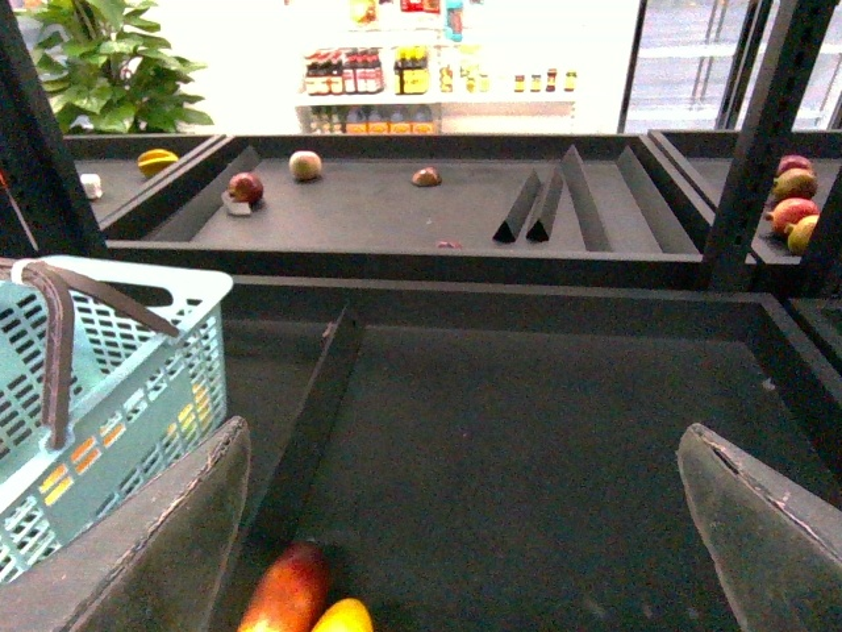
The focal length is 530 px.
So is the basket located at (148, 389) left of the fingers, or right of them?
left
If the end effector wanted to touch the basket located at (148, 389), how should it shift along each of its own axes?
left by 24.5cm, down by 20.6cm and forward by 28.4cm
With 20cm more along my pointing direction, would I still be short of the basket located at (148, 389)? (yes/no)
yes
